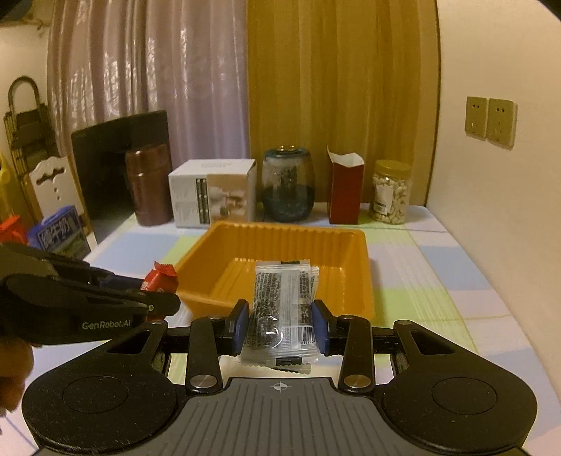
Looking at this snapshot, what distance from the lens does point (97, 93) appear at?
4.107 ft

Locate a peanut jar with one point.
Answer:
[390, 193]

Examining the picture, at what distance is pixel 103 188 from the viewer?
0.813m

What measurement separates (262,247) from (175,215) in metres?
0.251

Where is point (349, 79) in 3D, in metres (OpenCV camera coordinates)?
(0.174, -0.404, 0.543)

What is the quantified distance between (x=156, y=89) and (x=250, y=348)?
168.5cm

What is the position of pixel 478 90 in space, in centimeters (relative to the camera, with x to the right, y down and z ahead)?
(42.1, -32.2, 36.4)

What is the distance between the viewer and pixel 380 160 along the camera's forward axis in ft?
1.957

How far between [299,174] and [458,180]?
0.386 meters

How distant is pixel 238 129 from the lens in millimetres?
1386

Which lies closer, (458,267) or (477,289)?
(477,289)

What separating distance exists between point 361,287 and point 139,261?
0.419m

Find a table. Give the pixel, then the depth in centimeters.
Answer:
(456, 267), 43.5 centimeters

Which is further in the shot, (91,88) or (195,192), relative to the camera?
(91,88)

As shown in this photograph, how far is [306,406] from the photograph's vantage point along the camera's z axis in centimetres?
5.0

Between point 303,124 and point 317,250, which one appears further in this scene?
point 303,124

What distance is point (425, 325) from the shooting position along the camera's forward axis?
32.4 centimetres

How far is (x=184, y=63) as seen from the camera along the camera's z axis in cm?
121.0

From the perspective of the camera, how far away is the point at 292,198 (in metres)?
0.578
